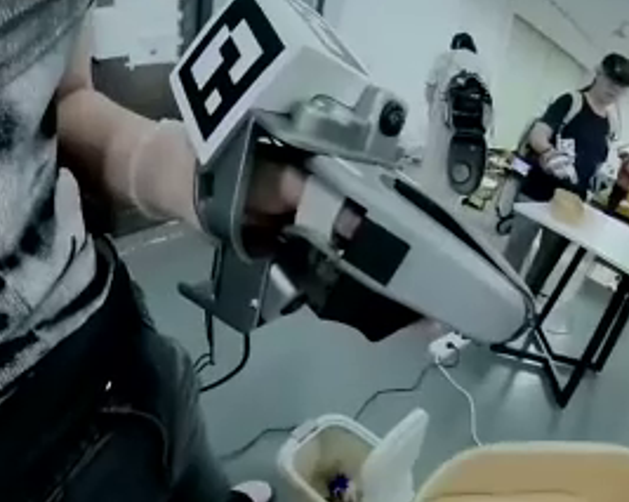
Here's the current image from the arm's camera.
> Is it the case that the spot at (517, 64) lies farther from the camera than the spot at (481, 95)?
Yes
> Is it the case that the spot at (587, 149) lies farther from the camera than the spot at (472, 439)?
Yes
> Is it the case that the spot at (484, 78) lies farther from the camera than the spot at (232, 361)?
Yes
